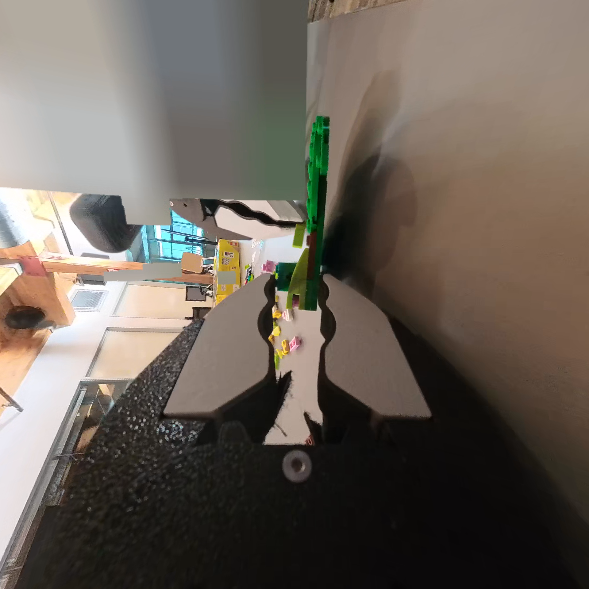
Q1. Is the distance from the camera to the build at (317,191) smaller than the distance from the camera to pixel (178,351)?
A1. no

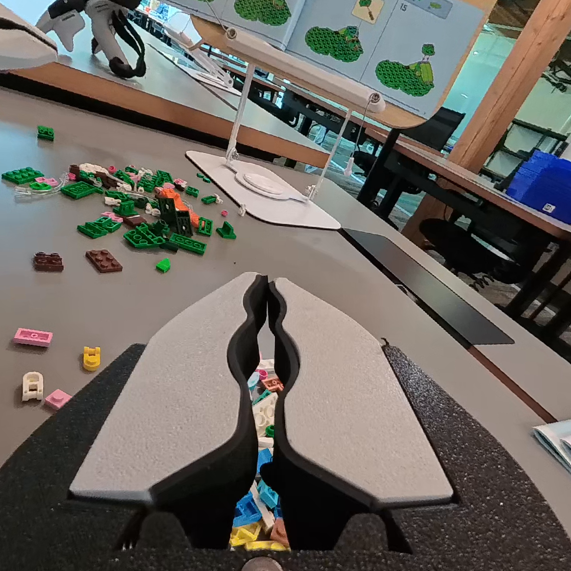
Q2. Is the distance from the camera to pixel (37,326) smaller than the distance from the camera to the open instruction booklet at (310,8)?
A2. yes

